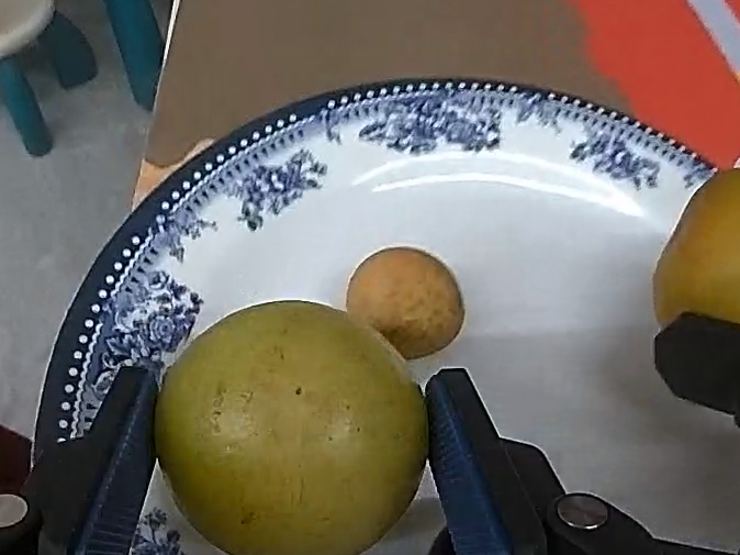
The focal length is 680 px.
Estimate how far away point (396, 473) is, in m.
0.102
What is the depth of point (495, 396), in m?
0.154
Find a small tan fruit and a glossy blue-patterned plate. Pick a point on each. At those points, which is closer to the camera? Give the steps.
Small tan fruit: at (404, 301), depth ~ 14.9 cm
Glossy blue-patterned plate: at (300, 169), depth ~ 19.0 cm
Depths: 14.9 < 19.0
Answer: small tan fruit
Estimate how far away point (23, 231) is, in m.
1.106
